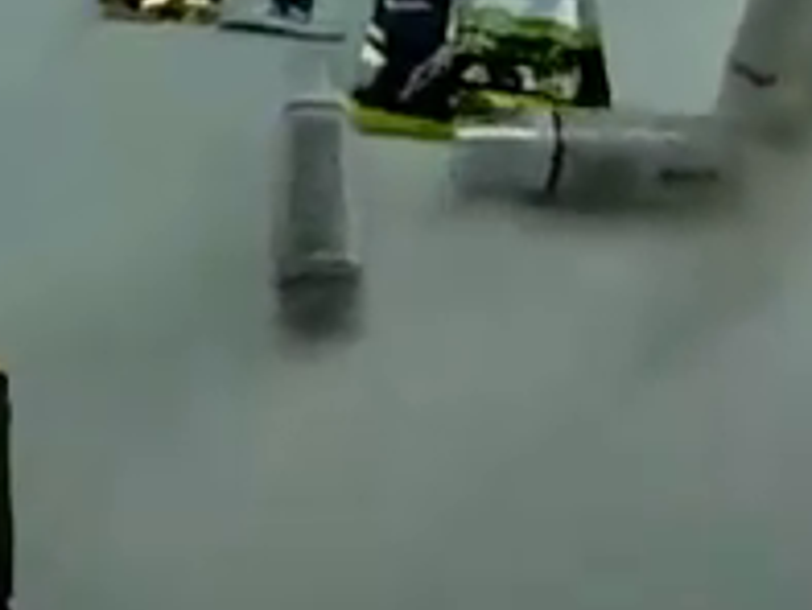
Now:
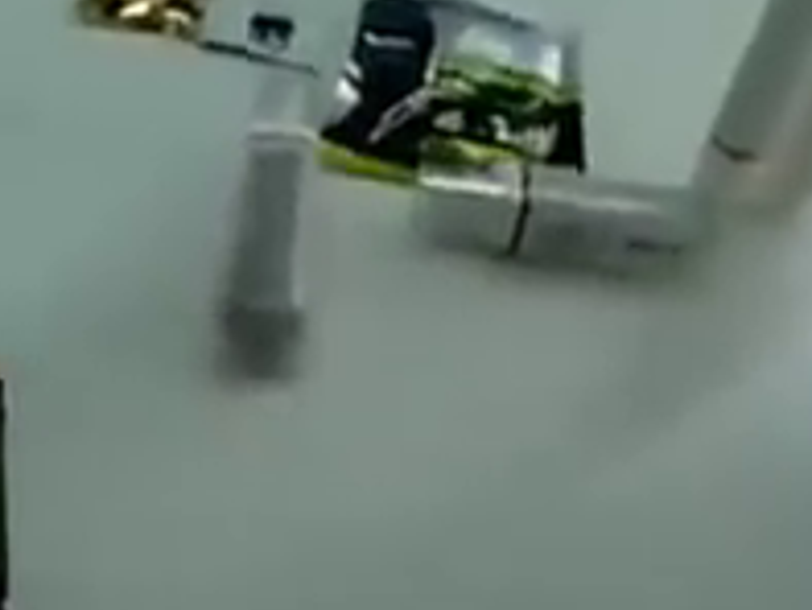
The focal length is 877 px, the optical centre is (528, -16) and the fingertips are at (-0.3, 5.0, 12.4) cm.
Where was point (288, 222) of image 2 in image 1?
[333, 185]
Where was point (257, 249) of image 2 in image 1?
[306, 214]
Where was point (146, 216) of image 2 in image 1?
[188, 197]
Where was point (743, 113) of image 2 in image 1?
[761, 39]
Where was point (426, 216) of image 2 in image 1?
[463, 167]
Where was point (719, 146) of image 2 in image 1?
[741, 72]
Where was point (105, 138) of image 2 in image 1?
[140, 126]
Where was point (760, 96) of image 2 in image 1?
[776, 22]
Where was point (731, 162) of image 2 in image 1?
[755, 87]
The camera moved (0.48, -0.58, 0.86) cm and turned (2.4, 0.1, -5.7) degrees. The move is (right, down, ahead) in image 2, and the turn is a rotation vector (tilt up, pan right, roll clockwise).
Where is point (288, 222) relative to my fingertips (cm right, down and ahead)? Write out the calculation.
In image 1: (333, 185)
Lens distortion: too large to triangulate
Depth by eye ≈ 27.8 cm
Right of the camera ≈ -8.1 cm
Down from the camera ≈ 8.0 cm
From the fingertips = (right, down, depth) - fingertips = (-8.1, 8.0, 27.8) - (-0.3, 5.0, 12.4) = (-7.8, 3.0, 15.4) cm
Between the fingers? no
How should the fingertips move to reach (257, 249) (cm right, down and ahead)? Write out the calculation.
In image 1: (306, 214)
Lens distortion: too large to triangulate
Depth by eye ≈ 26.6 cm
Right of the camera ≈ -8.8 cm
Down from the camera ≈ 8.6 cm
From the fingertips = (right, down, depth) - fingertips = (-8.8, 8.6, 26.6) - (-0.3, 5.0, 12.4) = (-8.5, 3.6, 14.2) cm
Between the fingers? no
